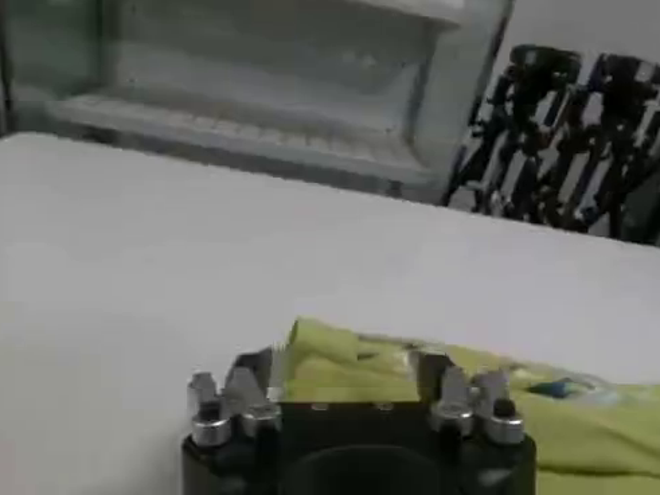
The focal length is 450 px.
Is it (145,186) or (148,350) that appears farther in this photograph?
(145,186)

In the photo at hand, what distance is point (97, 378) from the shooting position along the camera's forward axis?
9.39 inches

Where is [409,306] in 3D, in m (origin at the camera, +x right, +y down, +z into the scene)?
(0.067, 0.050, 0.378)

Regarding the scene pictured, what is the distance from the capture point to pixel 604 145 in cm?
123.7

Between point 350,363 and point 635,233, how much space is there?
57.44 inches

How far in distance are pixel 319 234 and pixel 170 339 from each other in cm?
22.3

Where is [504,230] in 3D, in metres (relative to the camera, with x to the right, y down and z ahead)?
(0.235, -0.022, 0.605)

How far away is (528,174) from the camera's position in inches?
43.49

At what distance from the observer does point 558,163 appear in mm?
1214

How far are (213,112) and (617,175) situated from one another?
1186 mm

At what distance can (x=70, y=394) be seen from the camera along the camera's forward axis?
0.23 m

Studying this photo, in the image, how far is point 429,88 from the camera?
1.28 metres

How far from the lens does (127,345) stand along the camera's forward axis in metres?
0.27

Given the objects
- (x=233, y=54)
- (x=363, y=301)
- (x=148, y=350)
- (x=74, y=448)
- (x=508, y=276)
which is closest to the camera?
(x=74, y=448)

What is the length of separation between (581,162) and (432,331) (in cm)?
114.4

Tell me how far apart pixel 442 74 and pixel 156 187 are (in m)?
0.91

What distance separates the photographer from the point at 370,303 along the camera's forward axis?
36.9 cm

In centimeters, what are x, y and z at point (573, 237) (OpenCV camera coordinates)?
(35.0, -1.4, 64.7)

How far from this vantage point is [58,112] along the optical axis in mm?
958

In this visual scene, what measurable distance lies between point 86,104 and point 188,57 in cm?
36.9

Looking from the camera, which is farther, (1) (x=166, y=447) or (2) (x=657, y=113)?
(2) (x=657, y=113)

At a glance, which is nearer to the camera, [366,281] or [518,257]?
[366,281]

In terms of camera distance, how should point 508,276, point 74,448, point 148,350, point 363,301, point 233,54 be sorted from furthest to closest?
1. point 233,54
2. point 508,276
3. point 363,301
4. point 148,350
5. point 74,448
